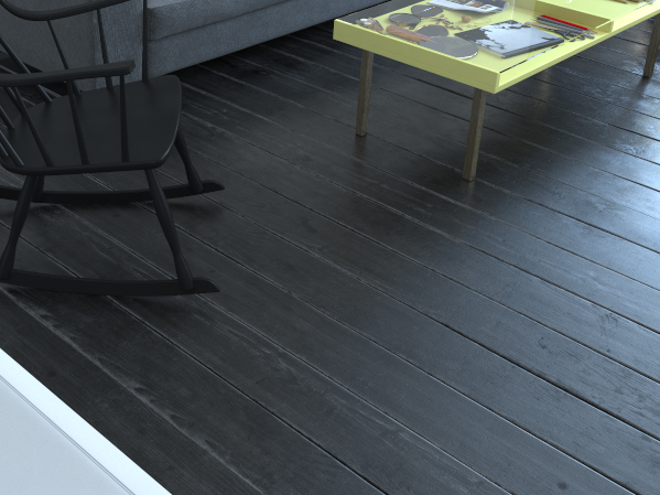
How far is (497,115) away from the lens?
348 centimetres

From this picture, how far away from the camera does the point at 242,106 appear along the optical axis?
3.41 m

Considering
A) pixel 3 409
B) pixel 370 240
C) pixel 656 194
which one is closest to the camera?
pixel 370 240

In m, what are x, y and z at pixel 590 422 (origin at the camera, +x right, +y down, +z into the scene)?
(0.54, 0.36, 2.16)

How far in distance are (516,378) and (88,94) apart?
1.31m

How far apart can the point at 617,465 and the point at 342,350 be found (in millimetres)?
619

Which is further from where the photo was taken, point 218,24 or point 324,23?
point 324,23

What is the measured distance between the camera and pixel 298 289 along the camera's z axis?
248 cm

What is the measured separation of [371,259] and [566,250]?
21.4 inches

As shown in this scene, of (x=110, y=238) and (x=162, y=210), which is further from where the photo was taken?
(x=110, y=238)

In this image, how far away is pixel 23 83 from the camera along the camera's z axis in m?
2.07

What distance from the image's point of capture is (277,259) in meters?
2.59

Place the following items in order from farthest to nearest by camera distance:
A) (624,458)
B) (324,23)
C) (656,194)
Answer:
(324,23)
(656,194)
(624,458)

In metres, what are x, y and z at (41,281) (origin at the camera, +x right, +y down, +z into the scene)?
(-0.72, 0.09, 2.39)

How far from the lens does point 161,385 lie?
7.02 feet

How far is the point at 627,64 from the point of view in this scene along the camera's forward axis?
13.1 ft

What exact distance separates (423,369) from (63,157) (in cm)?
97

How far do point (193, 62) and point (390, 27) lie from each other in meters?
8.23

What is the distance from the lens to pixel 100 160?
2.21 metres

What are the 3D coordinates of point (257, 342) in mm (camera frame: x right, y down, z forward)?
(-171, 218, 2292)

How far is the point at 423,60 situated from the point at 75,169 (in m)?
1.17

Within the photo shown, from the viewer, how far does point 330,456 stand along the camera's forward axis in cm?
201

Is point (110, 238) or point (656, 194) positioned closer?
point (110, 238)
